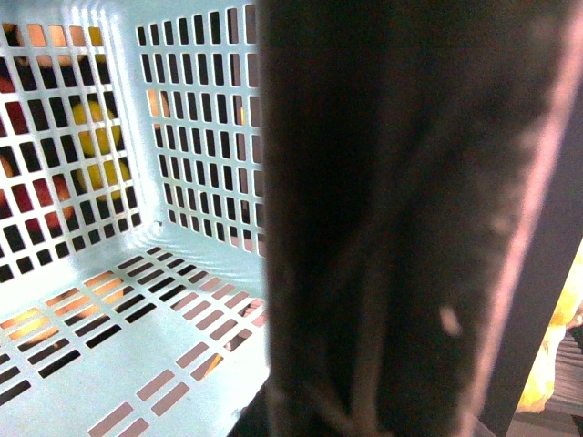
distance pixel column 114, row 195 and pixel column 101, row 130
(a) 171 millimeters
(b) 81 millimeters
(c) 118 millimeters
(d) 56 millimeters
(d) 56 millimeters
How far into the scene is pixel column 45, row 223, counting from the camera?
(a) 274 millimeters
(b) 496 millimeters
(a) 274 millimeters
Let me know whether pixel column 115, row 48 is farther from the camera than 680 millimeters.
(a) Yes
(b) No
(b) No
What depth does the camera see pixel column 180, row 46 at?
(a) 380 millimeters
(b) 261 millimeters
(c) 553 millimeters
(b) 261 millimeters
Depth-wise, which is further back, pixel column 114, row 195 or pixel column 80, row 80?
(a) pixel column 80, row 80
(b) pixel column 114, row 195
(b) pixel column 114, row 195
What depth would a depth sensor at the camera report for pixel column 199, row 186?
(a) 310 millimeters
(b) 553 millimeters
(a) 310 millimeters
